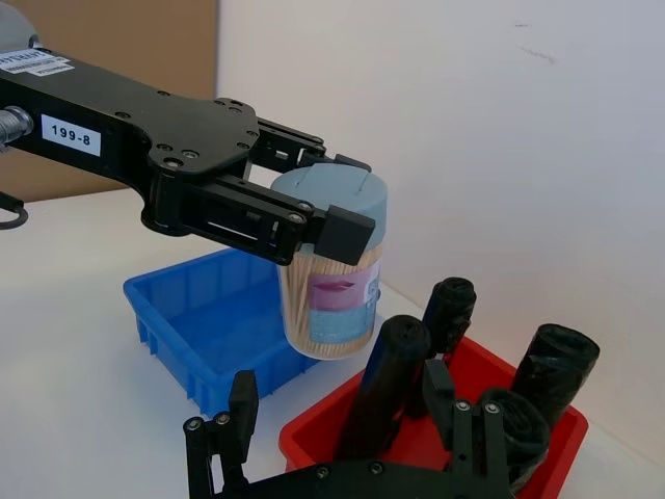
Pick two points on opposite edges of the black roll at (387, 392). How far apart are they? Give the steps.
True size ≈ 3.6 cm
Edges: (362, 382), (406, 400)
Size in pixels = √((406 − 362)² + (400 − 382)²) = 48 px
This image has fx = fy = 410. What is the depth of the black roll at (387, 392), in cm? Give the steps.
Distance = focal length × true size / size in pixels = 410 × 3.6 / 48 = 30.8 cm
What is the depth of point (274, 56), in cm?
67.5
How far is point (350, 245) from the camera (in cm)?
14.9
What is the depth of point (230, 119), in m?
0.173
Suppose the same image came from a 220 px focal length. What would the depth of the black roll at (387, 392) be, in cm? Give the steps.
Distance = focal length × true size / size in pixels = 220 × 3.6 / 48 = 16.5 cm
